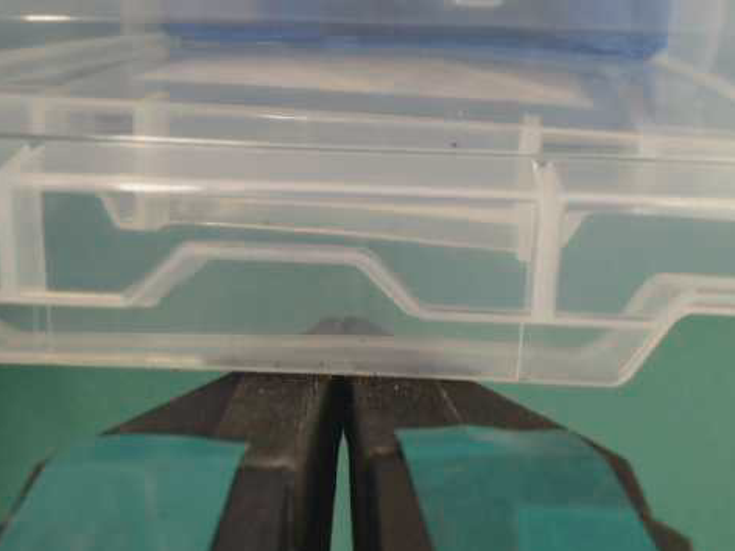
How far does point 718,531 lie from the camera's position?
364 millimetres

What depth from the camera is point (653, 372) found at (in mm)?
353

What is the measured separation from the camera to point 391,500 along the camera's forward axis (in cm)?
7.9

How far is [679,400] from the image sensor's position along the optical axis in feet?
1.163

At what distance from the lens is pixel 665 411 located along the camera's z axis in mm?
356

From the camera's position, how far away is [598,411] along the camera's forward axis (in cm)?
35.7

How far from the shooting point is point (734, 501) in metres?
0.361

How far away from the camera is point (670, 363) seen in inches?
13.82

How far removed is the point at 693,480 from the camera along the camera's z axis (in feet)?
1.187
